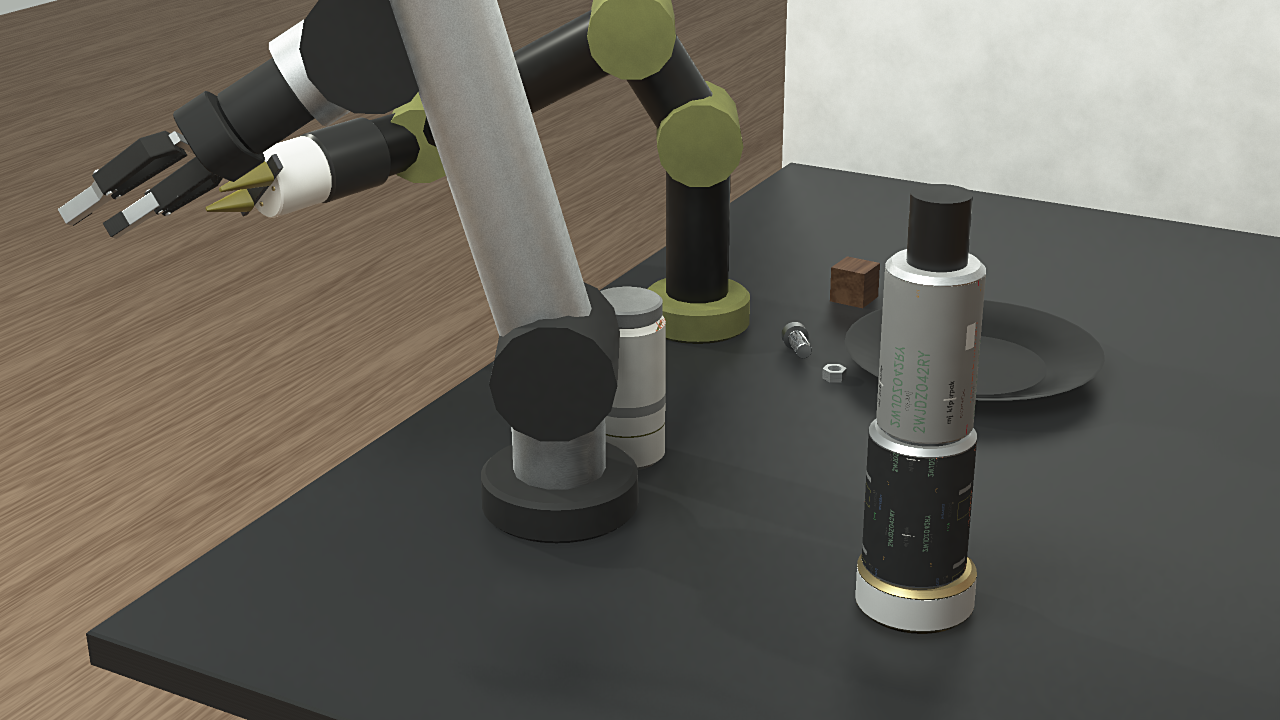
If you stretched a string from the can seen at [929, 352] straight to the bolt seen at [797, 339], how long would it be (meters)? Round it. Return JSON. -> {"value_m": 0.5}
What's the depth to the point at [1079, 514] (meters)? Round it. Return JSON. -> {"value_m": 1.4}
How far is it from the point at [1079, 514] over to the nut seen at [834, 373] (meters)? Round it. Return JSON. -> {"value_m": 0.3}
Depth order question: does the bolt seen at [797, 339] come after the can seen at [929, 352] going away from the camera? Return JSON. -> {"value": true}
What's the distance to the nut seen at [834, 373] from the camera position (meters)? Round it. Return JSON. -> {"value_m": 1.6}
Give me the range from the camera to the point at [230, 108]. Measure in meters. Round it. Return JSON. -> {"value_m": 1.3}
